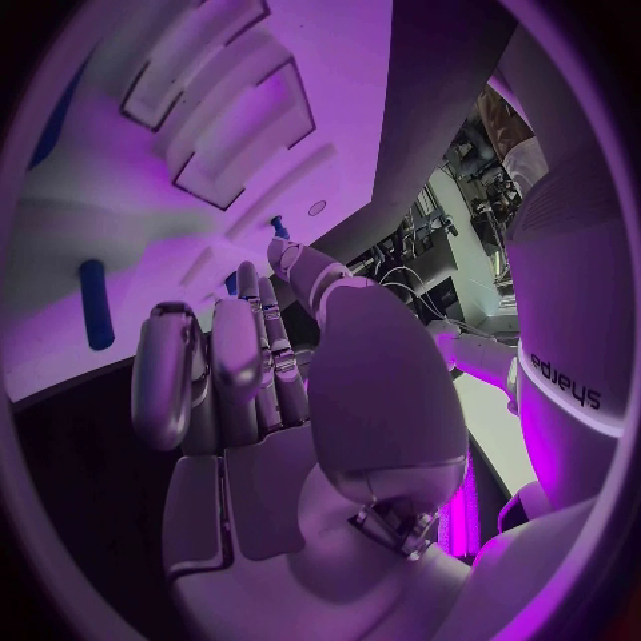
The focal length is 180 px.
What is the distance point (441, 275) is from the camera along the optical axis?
1.322m

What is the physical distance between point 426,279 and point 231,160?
1.629m

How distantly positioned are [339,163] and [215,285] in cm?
17.4

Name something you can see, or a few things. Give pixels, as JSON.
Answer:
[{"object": "blue rod", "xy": [94, 302]}]

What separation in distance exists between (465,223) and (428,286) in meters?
2.000

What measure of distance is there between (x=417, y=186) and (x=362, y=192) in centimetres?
18.9

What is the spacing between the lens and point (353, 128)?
10.5 cm

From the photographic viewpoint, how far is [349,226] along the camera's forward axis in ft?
1.049

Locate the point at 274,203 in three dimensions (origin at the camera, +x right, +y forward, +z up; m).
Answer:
(-0.034, 0.134, 0.077)

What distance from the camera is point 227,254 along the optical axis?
163mm

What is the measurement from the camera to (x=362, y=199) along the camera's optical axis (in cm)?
23.5

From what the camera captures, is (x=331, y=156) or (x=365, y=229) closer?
(x=331, y=156)

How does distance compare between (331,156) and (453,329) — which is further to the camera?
(453,329)

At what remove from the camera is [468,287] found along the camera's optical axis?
7.697 ft

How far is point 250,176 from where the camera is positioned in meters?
0.084

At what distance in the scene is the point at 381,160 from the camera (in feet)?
0.552

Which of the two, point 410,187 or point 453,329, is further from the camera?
point 453,329

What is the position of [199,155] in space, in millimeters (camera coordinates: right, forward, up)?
(-50, 55, 57)
